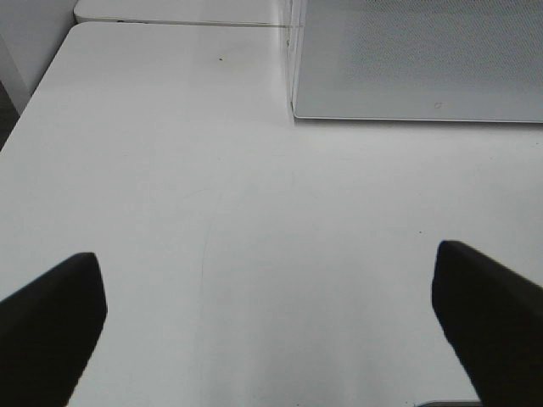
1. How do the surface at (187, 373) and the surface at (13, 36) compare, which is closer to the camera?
The surface at (187, 373)
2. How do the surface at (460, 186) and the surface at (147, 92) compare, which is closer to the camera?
The surface at (460, 186)
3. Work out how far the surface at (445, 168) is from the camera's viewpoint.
49.4cm
